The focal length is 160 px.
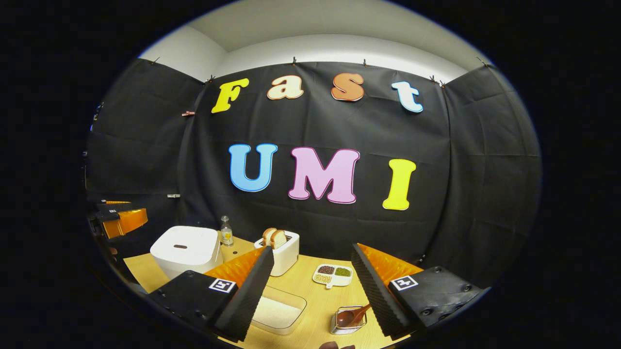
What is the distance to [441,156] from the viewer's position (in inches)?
26.83

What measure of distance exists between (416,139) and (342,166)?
48.4cm

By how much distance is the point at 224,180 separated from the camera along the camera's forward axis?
890mm

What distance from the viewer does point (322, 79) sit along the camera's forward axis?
0.786 metres

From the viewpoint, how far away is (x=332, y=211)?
788mm

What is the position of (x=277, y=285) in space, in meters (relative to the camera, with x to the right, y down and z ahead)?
(-0.126, 0.459, 0.441)

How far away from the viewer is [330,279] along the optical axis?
1.586ft

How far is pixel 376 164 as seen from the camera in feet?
2.455

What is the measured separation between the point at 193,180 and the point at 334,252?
41.51 inches

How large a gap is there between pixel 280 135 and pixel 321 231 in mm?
651

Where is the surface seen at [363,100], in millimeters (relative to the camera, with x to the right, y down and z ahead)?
(306, -511, 755)

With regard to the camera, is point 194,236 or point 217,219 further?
point 217,219

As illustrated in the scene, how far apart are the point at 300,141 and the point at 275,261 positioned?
667mm

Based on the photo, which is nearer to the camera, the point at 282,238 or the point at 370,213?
the point at 282,238

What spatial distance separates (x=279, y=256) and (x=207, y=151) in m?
0.861

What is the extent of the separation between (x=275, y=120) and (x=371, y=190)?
0.697 meters

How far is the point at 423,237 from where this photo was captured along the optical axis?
702 mm

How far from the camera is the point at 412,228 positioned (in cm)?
71.4

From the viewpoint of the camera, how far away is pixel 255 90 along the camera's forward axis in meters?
0.854

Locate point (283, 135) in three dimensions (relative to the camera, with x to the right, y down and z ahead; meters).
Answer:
(-0.152, -0.270, 0.831)

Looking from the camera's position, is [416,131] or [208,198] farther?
[208,198]
